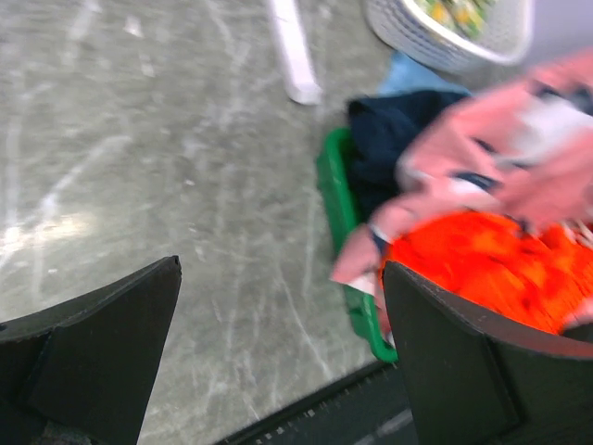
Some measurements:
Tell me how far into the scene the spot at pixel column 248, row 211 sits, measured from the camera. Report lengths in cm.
Roughly 38.9 cm.
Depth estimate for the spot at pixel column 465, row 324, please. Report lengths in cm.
8.2 cm or so.
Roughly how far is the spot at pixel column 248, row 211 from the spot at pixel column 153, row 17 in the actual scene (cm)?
About 22.1 cm, straight-line.
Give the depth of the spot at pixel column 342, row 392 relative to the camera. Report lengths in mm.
417 mm.
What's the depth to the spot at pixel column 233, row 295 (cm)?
Roughly 37.5 cm.
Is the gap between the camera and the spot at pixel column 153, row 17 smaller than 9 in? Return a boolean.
false
